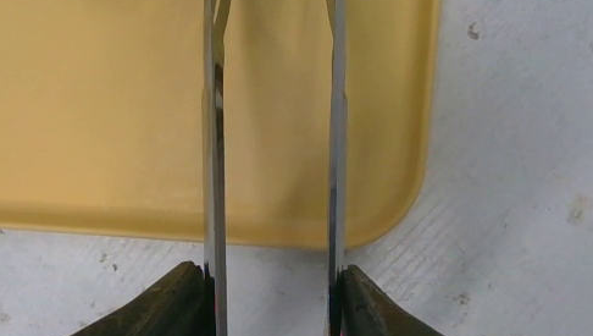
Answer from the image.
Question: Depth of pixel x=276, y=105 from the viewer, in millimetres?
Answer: 210

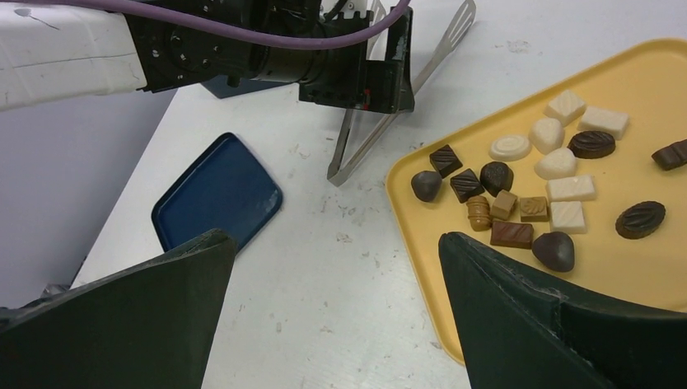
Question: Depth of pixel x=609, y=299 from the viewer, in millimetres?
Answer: 80

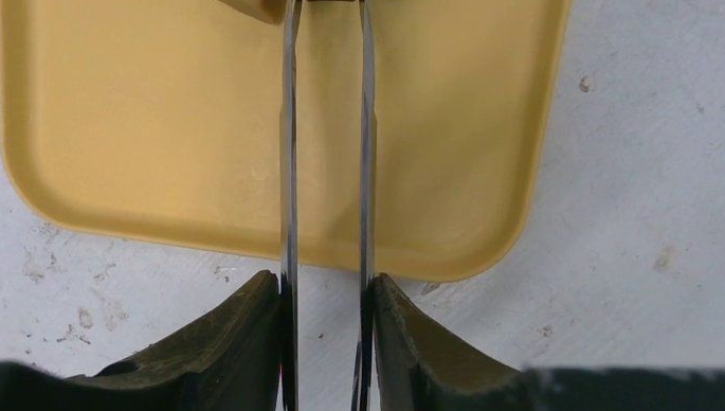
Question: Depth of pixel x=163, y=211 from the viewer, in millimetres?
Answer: 200

